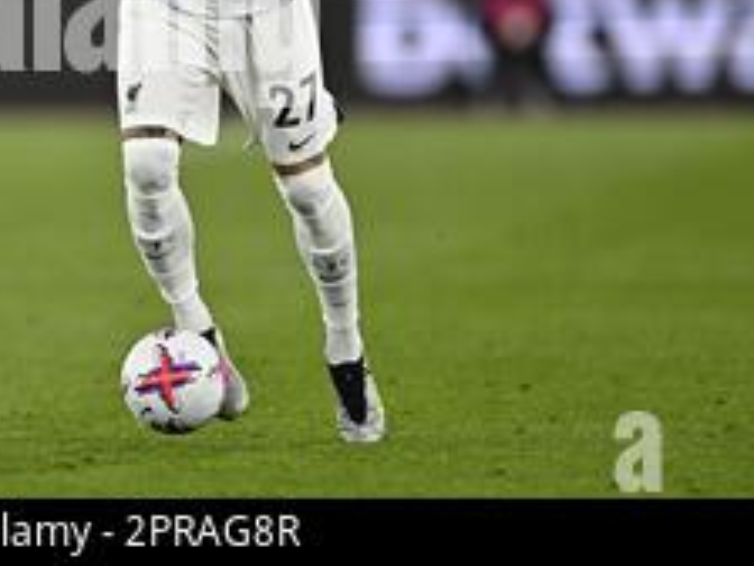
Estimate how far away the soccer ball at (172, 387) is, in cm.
1885.9
